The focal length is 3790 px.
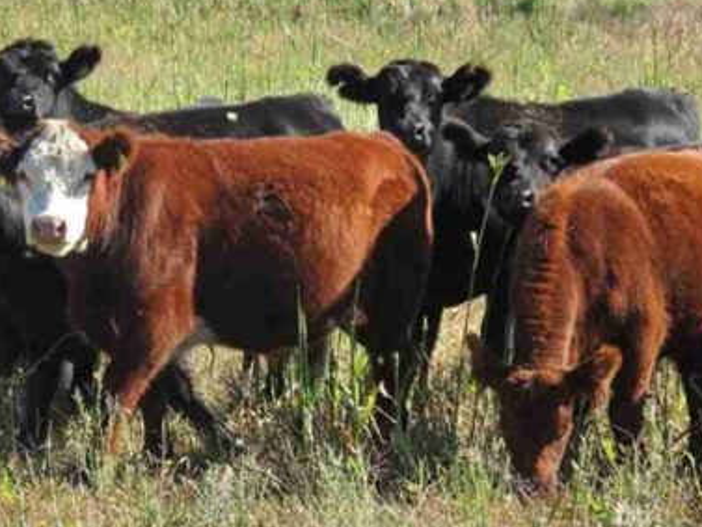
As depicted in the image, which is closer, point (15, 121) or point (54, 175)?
point (54, 175)

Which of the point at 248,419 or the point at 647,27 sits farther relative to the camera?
the point at 647,27

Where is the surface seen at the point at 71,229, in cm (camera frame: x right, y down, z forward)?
(-100, -12, 1348)

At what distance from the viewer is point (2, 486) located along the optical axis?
12502mm

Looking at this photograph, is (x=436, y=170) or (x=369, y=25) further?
(x=369, y=25)

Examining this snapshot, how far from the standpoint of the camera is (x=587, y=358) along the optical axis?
13446mm

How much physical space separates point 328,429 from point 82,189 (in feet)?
5.94

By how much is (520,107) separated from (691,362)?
15.5ft

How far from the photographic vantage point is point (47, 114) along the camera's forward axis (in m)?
21.4

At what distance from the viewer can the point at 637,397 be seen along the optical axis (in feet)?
46.8

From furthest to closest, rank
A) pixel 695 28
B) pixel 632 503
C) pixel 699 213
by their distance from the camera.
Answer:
1. pixel 695 28
2. pixel 699 213
3. pixel 632 503

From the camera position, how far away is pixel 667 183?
50.3 feet

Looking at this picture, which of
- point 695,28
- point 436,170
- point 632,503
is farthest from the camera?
point 695,28

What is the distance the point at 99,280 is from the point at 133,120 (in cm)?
399

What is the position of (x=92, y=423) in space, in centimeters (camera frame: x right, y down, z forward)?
(-102, 63, 1497)

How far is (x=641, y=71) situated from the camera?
41.1 m

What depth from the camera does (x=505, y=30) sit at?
4783 centimetres

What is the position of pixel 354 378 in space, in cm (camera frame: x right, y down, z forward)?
(1, 45, 1462)

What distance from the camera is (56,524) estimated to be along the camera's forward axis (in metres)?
12.5

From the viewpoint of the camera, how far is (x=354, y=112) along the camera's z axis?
31.7 meters

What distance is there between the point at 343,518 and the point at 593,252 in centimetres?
196

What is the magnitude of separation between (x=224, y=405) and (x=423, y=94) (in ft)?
9.84

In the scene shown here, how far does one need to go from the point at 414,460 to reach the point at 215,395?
127 inches
